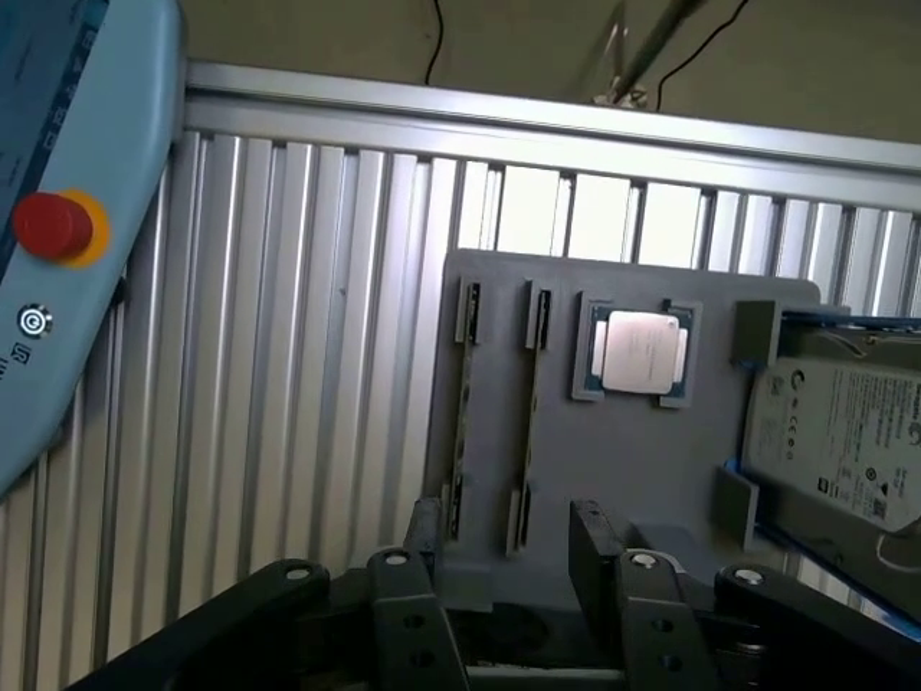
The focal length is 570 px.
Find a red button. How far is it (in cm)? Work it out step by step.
Pixel: (52, 226)
Endpoints: (42, 256), (61, 198)
Apparent size = √((61 - 42)² + (256 - 198)²) = 61 px
Physical size ≈ 2.8 cm
Distance from the camera = focal length · physical size / apparent size = 570 · 2.8 / 61 = 26.2 cm
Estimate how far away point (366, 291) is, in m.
0.32
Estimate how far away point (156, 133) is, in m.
0.27
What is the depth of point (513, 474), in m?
0.32
